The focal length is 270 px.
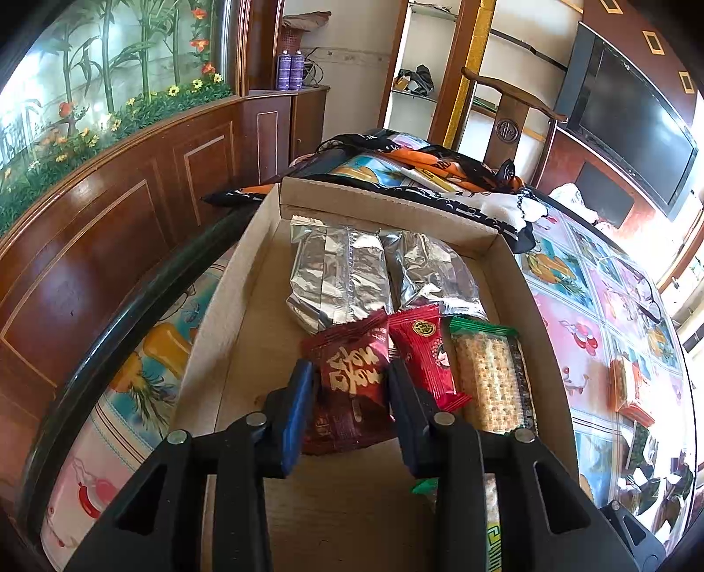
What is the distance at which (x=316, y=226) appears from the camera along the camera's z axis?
18.5 cm

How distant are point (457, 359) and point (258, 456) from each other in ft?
0.433

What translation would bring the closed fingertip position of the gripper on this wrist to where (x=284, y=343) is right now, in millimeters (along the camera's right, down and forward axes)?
(-39, -7, 24)

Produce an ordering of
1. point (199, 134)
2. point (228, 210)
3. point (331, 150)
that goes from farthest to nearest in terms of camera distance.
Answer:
point (199, 134)
point (331, 150)
point (228, 210)

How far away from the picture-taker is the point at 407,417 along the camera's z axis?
0.080 metres

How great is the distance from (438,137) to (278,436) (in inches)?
56.98

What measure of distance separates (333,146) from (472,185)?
0.230 m

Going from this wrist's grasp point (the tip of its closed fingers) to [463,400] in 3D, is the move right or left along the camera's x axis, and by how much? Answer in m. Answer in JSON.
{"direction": "right", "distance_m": 0.063}

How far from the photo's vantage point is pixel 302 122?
118.5cm

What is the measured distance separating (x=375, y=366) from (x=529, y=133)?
63.93 inches

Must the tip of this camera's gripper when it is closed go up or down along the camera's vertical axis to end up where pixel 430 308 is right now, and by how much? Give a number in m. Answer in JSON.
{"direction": "up", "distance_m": 0.027}

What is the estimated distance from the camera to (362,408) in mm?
107

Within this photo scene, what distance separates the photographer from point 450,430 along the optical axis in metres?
0.070

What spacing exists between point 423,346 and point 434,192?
20.7cm

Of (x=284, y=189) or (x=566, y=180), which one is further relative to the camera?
(x=566, y=180)

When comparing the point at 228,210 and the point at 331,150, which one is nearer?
the point at 228,210

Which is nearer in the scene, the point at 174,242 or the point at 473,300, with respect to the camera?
the point at 473,300

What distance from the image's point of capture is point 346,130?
4.568 feet

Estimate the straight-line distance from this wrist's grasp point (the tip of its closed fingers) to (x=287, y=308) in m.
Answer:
0.062

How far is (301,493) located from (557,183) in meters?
1.748

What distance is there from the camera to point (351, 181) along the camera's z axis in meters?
0.276

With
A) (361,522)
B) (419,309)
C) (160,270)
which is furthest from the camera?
(160,270)

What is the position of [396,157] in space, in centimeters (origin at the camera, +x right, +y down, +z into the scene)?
(6.7, -20.6, 36.0)

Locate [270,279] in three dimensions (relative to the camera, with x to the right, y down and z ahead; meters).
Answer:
(-0.056, -0.012, 0.183)

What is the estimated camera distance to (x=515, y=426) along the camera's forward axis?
4.75 inches

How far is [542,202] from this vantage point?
0.432m

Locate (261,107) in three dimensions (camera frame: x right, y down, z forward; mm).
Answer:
(-399, -845, 948)
